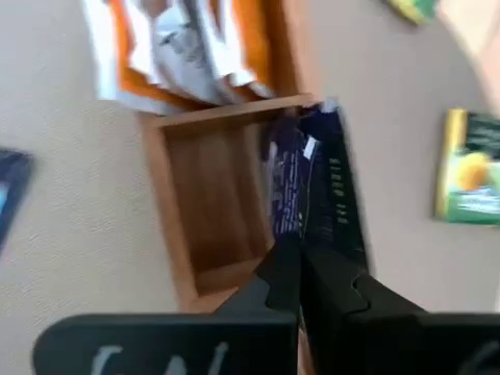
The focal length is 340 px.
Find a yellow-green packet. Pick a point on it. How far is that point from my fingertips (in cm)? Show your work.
Where the fingertips would meet: pixel (299, 249), depth ≈ 11.0 cm
Yellow-green packet: pixel (486, 141), depth ≈ 22.5 cm
Forward = object depth - fingertip depth = 22.5 - 11.0 = 11.5 cm
Right of the fingertips ≈ 13.7 cm
Down from the fingertips ≈ -5.2 cm
Distance = √(forward² + right² + down²) = √(11.5² + 13.7² + (-5.2)²) = 18.6 cm
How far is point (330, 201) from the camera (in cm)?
11.7
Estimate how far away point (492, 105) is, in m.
0.233
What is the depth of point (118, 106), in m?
0.173
